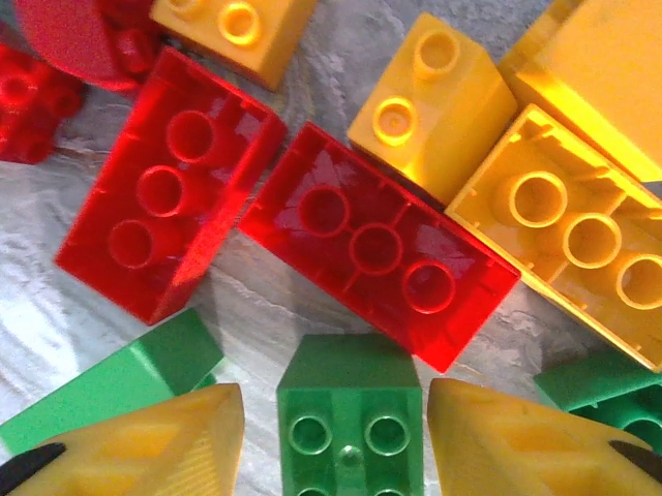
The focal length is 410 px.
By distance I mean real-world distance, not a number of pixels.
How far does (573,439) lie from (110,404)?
101 millimetres

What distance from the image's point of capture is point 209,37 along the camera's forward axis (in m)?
0.099

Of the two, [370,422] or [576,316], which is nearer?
[370,422]

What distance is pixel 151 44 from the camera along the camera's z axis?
0.101 metres

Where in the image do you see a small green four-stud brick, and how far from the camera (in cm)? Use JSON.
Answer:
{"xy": [349, 434], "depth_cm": 8.7}

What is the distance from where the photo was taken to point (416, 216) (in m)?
0.100

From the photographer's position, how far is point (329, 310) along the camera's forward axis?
0.124 metres

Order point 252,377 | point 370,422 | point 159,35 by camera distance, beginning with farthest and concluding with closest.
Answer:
point 252,377 → point 159,35 → point 370,422

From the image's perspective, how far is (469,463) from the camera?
6.9cm

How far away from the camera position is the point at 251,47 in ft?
0.325

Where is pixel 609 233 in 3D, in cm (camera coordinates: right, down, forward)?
(6.5, -0.4, 9.4)

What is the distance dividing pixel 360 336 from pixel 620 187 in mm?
77

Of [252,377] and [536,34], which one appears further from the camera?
[252,377]

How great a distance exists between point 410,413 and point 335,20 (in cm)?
10.7

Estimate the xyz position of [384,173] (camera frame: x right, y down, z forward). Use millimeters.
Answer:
(13, -19, 101)

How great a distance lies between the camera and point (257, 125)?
11.1cm

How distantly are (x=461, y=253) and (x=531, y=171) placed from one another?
0.083 ft

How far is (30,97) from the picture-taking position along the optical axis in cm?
10.6
